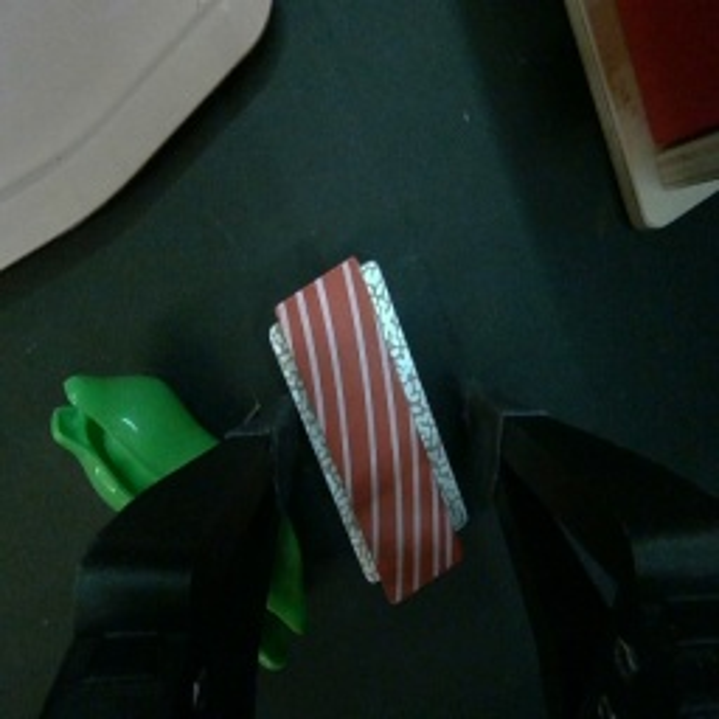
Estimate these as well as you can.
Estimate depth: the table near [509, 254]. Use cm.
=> 15.9
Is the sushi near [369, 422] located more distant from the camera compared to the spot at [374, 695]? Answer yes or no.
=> no
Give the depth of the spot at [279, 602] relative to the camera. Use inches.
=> 5.3
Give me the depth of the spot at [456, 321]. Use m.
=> 0.160
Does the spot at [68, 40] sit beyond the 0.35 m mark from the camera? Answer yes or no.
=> no
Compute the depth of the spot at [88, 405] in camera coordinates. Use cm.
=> 12.1
